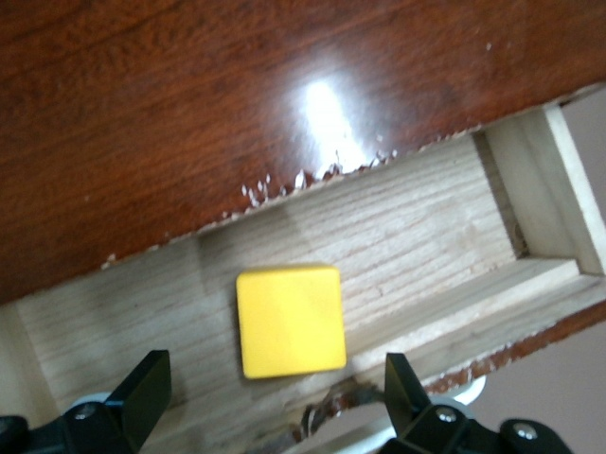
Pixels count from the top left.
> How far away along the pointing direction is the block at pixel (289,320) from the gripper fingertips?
0.013 m
